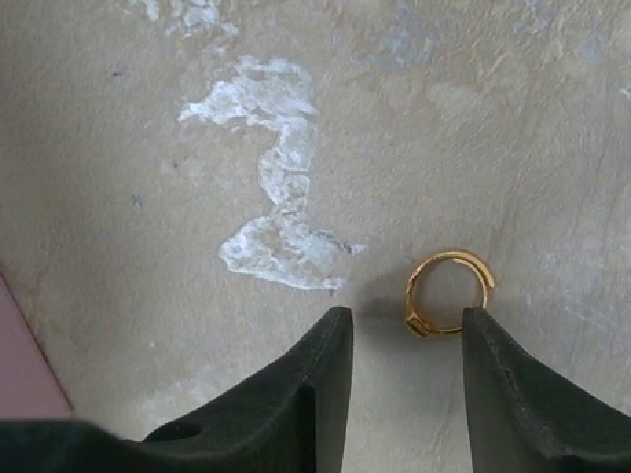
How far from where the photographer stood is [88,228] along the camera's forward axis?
16.9 cm

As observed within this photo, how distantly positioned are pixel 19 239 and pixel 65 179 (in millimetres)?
23

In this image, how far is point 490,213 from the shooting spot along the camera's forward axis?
0.469 ft

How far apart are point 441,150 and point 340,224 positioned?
0.104 ft

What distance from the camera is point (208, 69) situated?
150mm

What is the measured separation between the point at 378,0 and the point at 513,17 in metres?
0.031

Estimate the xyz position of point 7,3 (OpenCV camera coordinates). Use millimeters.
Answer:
(-72, -56, 158)

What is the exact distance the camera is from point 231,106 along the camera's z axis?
0.496ft

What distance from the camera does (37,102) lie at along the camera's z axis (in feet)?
0.533

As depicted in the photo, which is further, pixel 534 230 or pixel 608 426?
pixel 534 230

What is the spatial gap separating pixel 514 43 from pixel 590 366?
0.084 m

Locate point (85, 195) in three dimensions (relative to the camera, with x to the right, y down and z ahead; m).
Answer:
(-0.058, -0.010, 0.166)

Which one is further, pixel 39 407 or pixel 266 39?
pixel 39 407

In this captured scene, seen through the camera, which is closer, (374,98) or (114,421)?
(374,98)

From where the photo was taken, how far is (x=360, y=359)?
161 mm

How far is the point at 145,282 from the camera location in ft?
0.555

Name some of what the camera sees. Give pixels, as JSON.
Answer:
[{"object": "small gold ring", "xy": [447, 293]}]

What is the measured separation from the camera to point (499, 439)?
7.7cm
